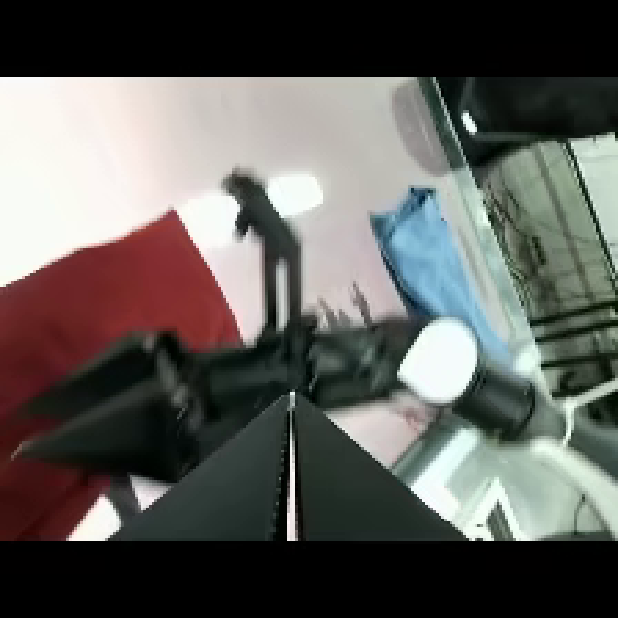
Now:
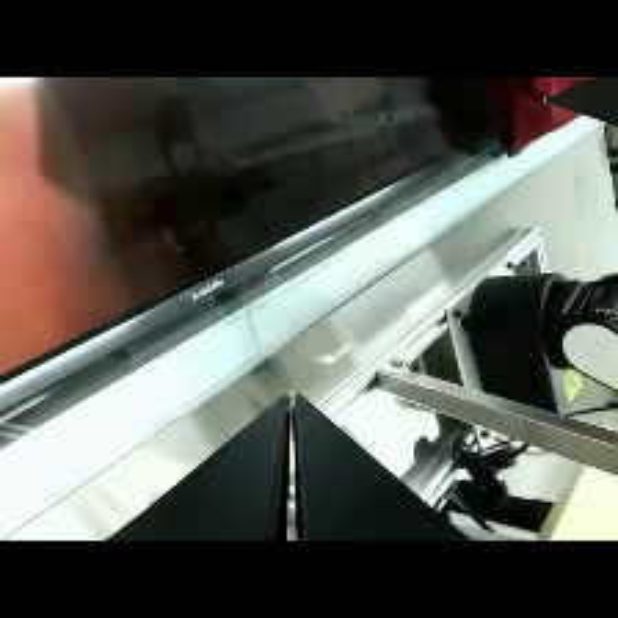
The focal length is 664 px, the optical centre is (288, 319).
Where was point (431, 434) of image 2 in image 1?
out of view
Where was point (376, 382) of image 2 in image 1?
out of view
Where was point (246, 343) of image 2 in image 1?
out of view
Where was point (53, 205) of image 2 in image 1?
out of view
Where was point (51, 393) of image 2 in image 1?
out of view
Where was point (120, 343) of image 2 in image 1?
out of view
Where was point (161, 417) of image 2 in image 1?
out of view
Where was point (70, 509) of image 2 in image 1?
out of view
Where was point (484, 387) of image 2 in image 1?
out of view
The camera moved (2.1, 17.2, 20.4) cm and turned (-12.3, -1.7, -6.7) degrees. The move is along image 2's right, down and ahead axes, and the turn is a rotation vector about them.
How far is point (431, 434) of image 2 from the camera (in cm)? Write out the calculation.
Match in image 1: out of view, so can't triangulate
Depth by eye ≈ 62.1 cm
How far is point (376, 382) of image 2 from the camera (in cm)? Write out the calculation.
Match in image 1: out of view, so can't triangulate
Depth by eye ≈ 54.4 cm
